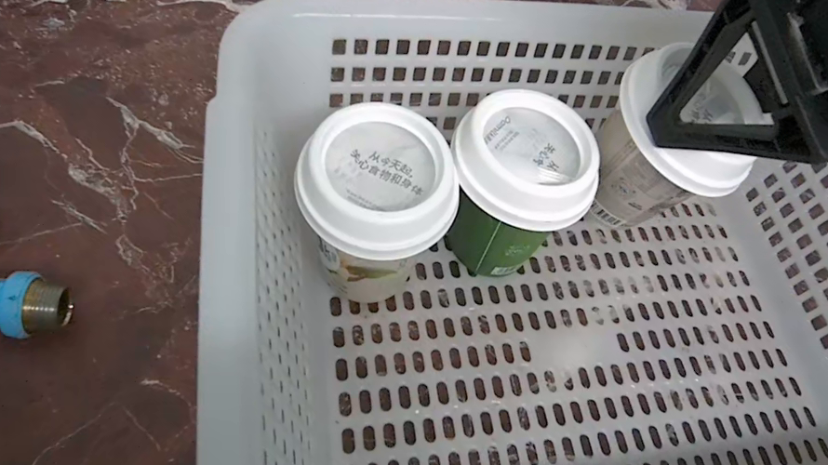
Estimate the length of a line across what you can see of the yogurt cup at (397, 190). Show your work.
Real size ≈ 6.6 cm
Endpoints: (310, 226), (454, 167)
Size in the image = √((454 - 310)² + (226 - 167)²) = 156 px
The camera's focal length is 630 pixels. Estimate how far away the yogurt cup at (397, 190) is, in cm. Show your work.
Distance from the camera = focal length × real size / size in the image = 630 × 6.6 / 156 = 26.7 cm
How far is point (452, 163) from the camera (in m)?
0.275
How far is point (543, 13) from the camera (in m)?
0.317
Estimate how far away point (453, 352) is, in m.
0.320
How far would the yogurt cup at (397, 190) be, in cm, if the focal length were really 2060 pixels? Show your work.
Distance from the camera = focal length × real size / size in the image = 2060 × 6.6 / 156 = 87.2 cm
